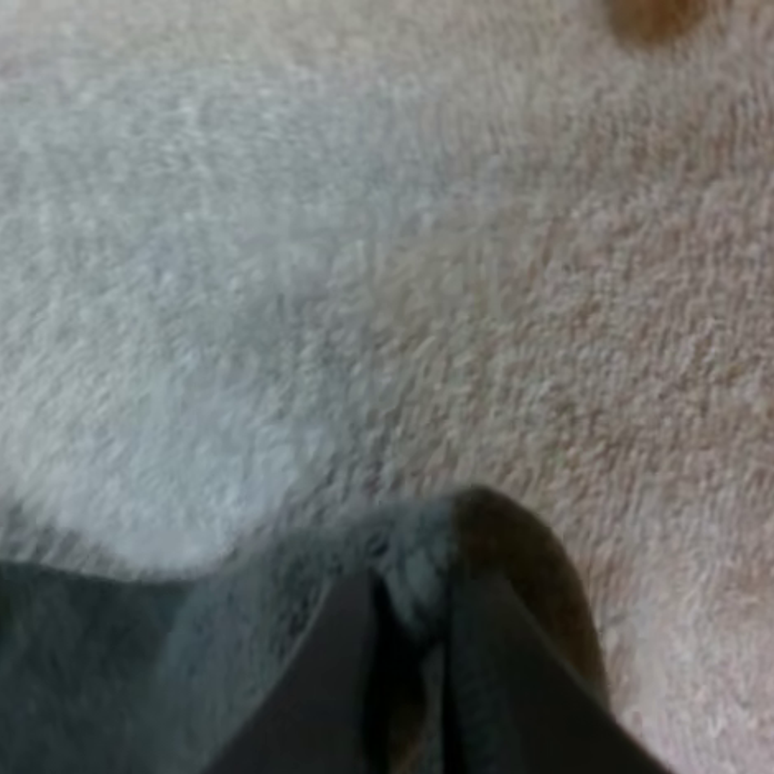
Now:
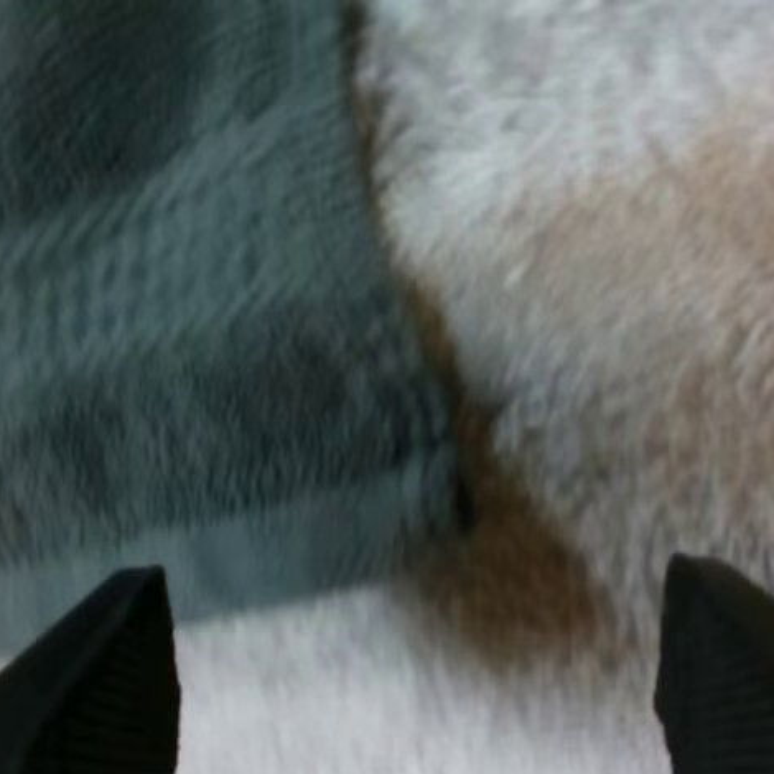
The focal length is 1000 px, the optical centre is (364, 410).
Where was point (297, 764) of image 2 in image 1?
out of view
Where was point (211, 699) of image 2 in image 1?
out of view
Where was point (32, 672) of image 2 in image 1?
on the gripper
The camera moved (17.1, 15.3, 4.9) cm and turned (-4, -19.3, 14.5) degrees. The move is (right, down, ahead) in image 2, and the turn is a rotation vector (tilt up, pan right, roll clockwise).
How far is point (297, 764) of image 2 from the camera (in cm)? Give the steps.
In image 1: out of view, so can't triangulate
Depth by eye ≈ 17.2 cm
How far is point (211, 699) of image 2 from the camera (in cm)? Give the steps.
In image 1: out of view, so can't triangulate
Depth by eye ≈ 18.0 cm
